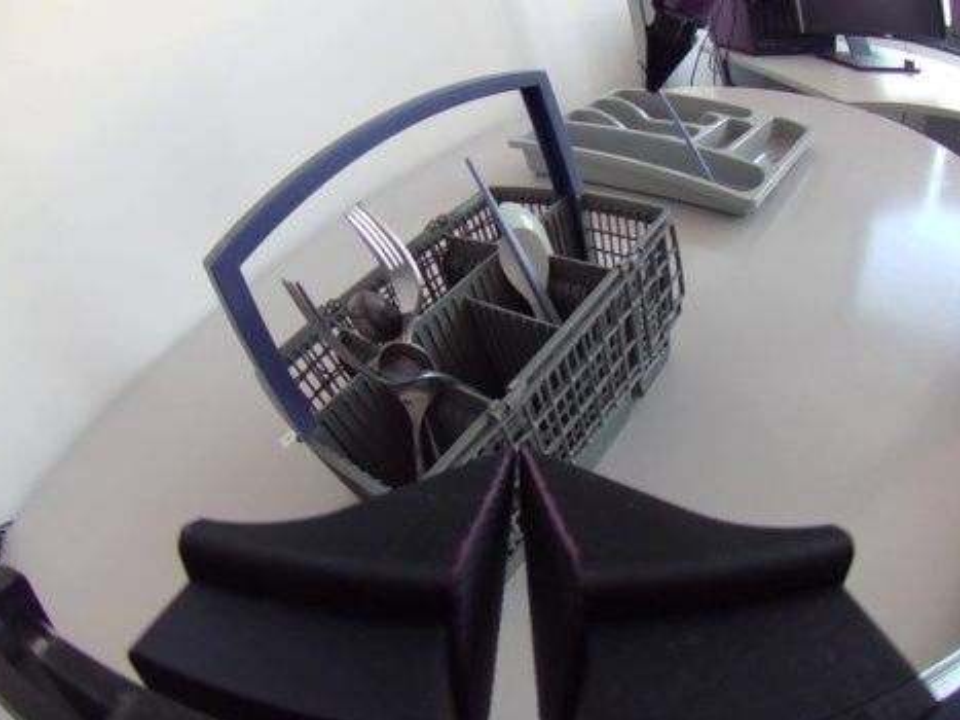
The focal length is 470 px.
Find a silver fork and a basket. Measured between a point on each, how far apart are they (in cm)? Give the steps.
Silver fork: at (381, 239), depth ~ 21.3 cm
Basket: at (560, 377), depth ~ 20.4 cm
Offset in the image plane ~ 10.6 cm
Depth offset = 21.3 - 20.4 = 0.9 cm
Straight-line distance = sqrt(offset in the image plane**2 + depth offset**2) = sqrt(10.6**2 + 0.9**2) = 10.6 cm
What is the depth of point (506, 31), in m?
0.852
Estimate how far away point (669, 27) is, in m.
0.344
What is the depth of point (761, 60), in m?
1.009
